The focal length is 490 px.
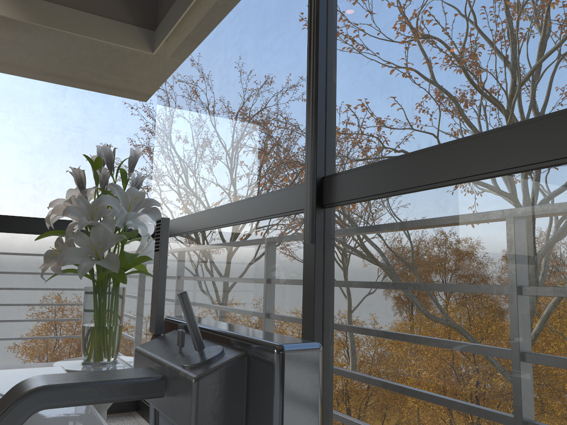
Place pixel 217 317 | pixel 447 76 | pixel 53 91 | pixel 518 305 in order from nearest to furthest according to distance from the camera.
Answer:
pixel 447 76
pixel 518 305
pixel 53 91
pixel 217 317

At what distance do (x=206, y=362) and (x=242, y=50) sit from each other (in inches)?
145

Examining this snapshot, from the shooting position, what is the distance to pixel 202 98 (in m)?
4.42

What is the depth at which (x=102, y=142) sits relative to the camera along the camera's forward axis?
5.47 metres

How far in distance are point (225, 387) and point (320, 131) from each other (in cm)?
101

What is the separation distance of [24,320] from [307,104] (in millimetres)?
7777

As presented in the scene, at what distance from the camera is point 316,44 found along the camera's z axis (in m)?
1.49

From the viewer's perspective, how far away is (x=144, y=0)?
314 cm

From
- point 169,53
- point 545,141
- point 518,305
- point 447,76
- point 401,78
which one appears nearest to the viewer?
point 545,141

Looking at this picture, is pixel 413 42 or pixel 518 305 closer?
pixel 413 42

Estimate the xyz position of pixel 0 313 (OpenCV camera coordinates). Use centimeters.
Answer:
(-254, 95, 441)

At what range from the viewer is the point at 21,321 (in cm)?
771

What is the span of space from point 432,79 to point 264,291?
26.5ft

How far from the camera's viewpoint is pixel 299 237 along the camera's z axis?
4.97 m

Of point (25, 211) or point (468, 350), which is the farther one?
point (25, 211)

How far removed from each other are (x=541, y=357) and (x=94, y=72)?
8.01 metres

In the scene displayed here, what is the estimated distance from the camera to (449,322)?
11739 millimetres

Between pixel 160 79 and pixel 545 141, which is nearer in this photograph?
pixel 545 141

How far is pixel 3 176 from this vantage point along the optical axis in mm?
4782

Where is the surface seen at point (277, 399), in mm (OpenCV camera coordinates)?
(-6, 200, 510)

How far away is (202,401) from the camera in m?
0.54

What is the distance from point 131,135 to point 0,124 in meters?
1.31

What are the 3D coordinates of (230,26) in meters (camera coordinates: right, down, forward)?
(-0.45, -1.53, 4.14)
